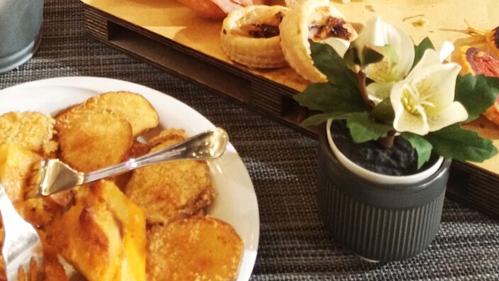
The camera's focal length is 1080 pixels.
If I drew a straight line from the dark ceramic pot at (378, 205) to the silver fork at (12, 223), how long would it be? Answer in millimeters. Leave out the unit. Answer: 186
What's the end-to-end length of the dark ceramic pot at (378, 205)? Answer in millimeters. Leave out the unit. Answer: 67
